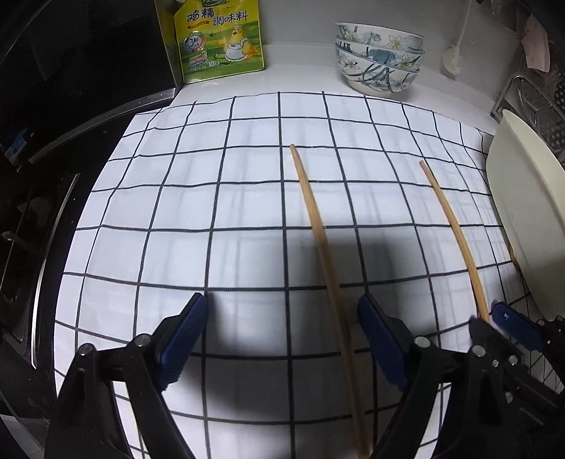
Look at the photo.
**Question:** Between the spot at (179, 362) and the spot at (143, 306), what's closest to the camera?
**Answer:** spot at (179, 362)

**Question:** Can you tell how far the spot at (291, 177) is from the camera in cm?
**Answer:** 16.0

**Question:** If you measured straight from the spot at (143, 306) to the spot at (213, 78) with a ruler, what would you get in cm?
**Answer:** 31.7

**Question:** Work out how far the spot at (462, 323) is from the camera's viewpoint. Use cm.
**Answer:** 10.4

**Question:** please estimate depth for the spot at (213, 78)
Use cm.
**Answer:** 26.6

